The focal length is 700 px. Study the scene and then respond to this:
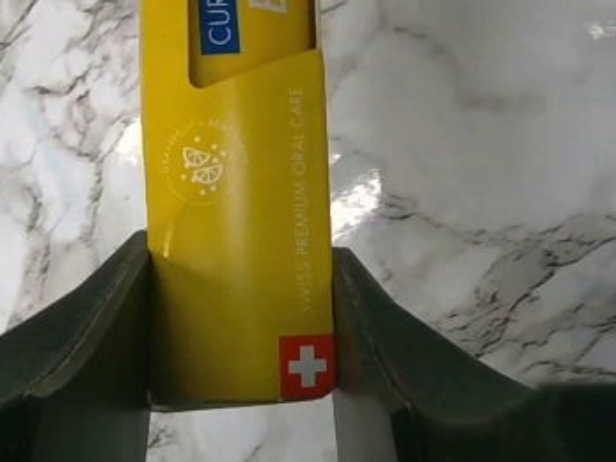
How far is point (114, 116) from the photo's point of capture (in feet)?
0.86

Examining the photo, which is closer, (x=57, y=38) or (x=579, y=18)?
(x=579, y=18)

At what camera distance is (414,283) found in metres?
0.22

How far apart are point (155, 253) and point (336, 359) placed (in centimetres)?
3.8

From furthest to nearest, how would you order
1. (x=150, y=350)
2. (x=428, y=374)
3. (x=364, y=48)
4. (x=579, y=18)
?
(x=364, y=48)
(x=579, y=18)
(x=150, y=350)
(x=428, y=374)

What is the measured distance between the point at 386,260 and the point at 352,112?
0.05 m

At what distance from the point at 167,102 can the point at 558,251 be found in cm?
12.8

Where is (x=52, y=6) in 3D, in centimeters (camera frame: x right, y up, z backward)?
(-10.4, 9.1, -27.1)

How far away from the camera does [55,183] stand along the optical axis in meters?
0.28

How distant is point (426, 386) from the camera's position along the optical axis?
3.07 inches

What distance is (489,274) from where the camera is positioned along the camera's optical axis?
21.2 cm

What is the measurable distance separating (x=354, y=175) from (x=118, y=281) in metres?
0.12

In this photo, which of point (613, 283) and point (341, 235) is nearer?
point (613, 283)

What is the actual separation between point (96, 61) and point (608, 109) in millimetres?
183

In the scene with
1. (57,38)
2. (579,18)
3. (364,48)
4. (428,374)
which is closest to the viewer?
(428,374)

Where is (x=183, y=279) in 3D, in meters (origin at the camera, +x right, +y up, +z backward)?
(-0.022, -0.009, -0.125)

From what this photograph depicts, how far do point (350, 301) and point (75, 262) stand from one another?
0.634 ft

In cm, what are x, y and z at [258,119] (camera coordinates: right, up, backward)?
(-0.9, 2.0, -12.4)

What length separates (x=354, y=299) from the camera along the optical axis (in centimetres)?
11.1

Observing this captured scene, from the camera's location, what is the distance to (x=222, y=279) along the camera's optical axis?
124 millimetres

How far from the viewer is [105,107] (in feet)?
0.87

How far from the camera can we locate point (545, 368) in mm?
208

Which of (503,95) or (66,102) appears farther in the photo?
(66,102)
